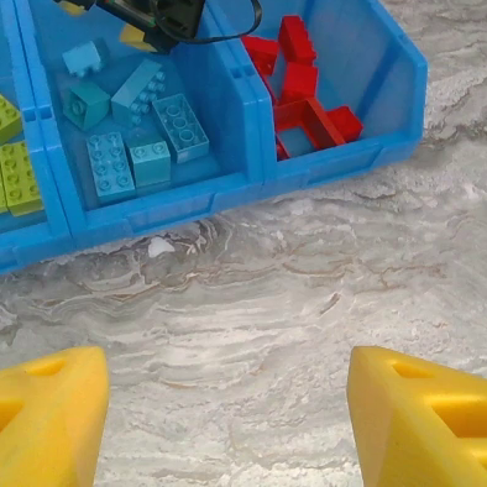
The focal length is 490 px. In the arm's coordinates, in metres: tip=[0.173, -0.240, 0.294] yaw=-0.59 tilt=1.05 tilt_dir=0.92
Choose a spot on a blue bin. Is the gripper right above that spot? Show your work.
Blue bin: pixel (187, 214)
Spot straight below the gripper: (183, 475)
Gap right in the image ≈ -0.008 m
Gap up in the image ≈ 0.180 m
Image right, in the arm's axes = (cos(yaw), sin(yaw)) = (cos(-0.59), sin(-0.59)) = (0.831, -0.556)
Image up, in the arm's axes = (-sin(yaw), cos(yaw)) = (0.556, 0.831)
Move = gap right × image right + gap up × image up = -0.008 × (0.831, -0.556) + 0.180 × (0.556, 0.831) = (0.093, 0.154) m
Goal = tip + move = (0.173, -0.240) + (0.093, 0.154) = (0.266, -0.086) m
Distance to move = √(0.093² + 0.154²) = 0.180 m
Lined up (within 0.02 m)? 0.180 ≥ 0.02, so no
